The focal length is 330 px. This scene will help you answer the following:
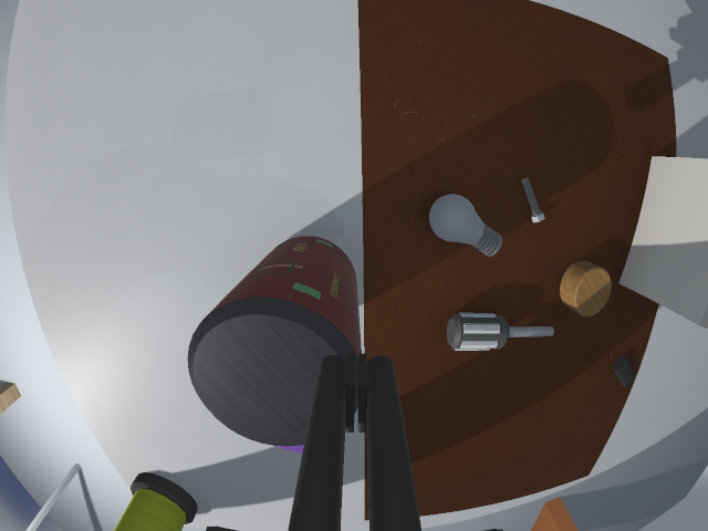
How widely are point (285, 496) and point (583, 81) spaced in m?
0.48

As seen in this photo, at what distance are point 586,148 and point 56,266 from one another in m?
0.47

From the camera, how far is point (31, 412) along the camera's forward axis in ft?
4.54

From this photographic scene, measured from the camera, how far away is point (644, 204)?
0.20 meters

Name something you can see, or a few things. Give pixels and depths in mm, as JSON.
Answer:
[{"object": "bolt", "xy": [532, 201], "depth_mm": 202}, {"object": "box", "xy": [673, 239], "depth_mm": 170}, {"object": "cylinder", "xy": [585, 288], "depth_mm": 203}, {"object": "bulb", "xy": [462, 225], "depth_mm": 184}, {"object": "plug", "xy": [624, 372], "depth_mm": 242}, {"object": "screwdriver", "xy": [487, 331], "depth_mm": 207}]

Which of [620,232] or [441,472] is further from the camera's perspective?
[441,472]

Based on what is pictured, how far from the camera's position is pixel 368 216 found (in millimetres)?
211

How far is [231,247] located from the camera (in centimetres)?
21.6

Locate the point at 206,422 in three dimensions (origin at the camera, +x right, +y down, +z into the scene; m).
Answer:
(-0.137, 0.145, 0.258)

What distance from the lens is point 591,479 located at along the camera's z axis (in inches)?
61.63

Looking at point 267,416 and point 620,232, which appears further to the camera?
point 620,232

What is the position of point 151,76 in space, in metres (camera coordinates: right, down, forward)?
(-0.150, -0.140, 0.181)

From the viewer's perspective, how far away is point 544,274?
224 mm

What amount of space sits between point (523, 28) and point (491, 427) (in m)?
0.34

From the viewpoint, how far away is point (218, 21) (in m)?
0.17

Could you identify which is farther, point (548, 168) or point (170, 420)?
point (170, 420)

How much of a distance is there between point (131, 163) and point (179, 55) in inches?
3.45

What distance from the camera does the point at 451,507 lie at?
298 millimetres
